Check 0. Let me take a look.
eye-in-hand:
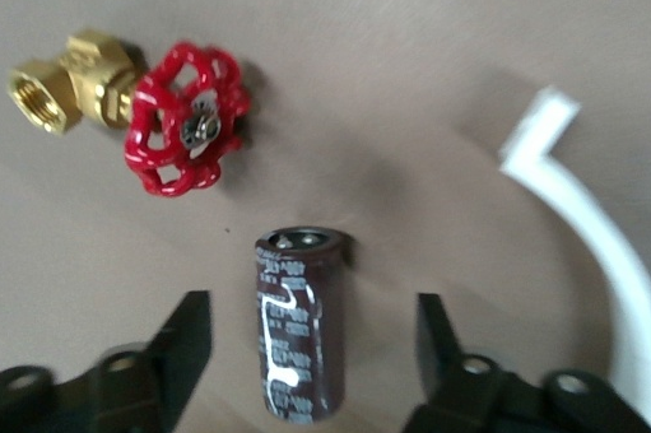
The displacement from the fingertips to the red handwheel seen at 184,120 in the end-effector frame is 37 mm left, 71 mm up and 11 mm back.
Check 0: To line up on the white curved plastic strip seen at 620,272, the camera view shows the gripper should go up.
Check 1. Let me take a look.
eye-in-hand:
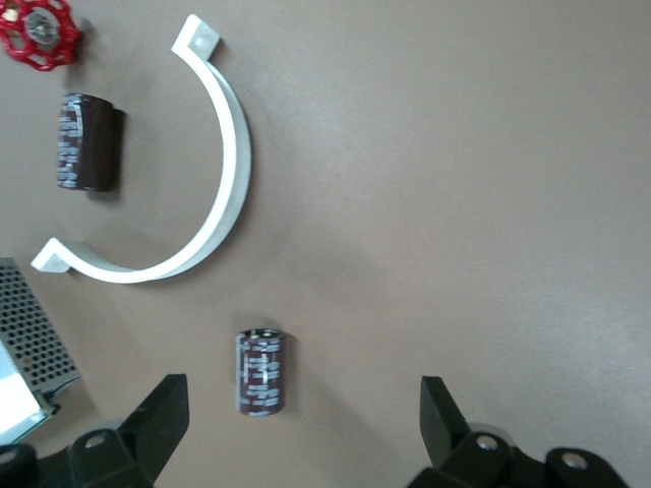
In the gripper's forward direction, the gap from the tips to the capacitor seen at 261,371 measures 68 mm.
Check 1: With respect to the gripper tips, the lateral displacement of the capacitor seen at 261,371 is 29 mm left.
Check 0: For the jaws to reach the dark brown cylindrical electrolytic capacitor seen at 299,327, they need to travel 4 mm left, 2 mm up and 2 mm back.
